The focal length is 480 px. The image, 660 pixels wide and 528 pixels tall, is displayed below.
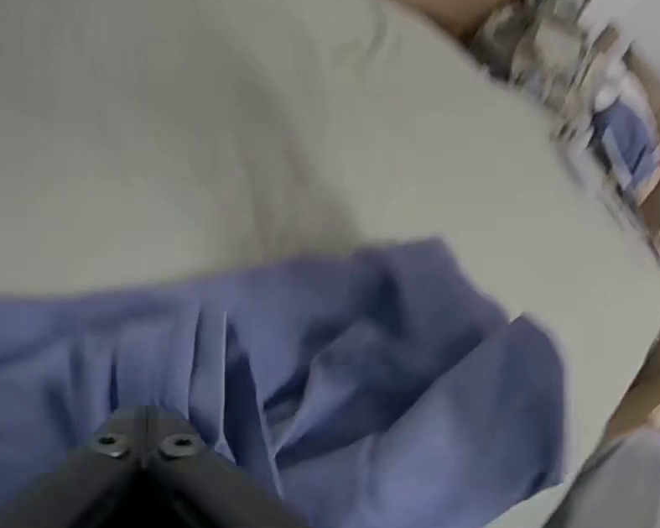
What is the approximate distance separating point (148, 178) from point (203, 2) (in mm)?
244

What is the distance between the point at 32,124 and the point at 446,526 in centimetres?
28.0

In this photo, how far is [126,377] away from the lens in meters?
0.17

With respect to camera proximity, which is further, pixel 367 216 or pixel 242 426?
pixel 367 216

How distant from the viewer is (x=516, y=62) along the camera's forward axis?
824mm

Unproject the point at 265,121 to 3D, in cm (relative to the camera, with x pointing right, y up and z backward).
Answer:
(-4.3, 10.0, -32.6)

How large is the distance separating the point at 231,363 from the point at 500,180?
0.43m

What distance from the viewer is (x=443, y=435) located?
189 mm

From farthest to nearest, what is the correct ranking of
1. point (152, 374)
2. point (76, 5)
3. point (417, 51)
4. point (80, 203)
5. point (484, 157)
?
point (417, 51), point (484, 157), point (76, 5), point (80, 203), point (152, 374)

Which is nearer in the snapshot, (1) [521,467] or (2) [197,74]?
(1) [521,467]

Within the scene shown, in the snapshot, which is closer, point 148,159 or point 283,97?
point 148,159

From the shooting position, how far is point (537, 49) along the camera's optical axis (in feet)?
2.65

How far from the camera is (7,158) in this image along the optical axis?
19.0 cm

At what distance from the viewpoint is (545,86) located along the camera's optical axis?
2.489 feet

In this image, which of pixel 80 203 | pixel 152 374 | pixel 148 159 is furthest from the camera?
pixel 148 159

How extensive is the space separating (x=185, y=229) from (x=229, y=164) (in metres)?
0.06

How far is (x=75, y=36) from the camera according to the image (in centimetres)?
26.2

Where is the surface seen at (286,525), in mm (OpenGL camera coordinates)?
(-4, -42, -71)

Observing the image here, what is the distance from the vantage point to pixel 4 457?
12.5cm

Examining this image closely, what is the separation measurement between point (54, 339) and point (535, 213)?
53.2 cm

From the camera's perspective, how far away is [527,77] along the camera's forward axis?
774 mm

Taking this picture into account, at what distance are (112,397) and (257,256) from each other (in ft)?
0.38

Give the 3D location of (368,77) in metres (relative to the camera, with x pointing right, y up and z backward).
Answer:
(0.049, 0.189, -0.478)
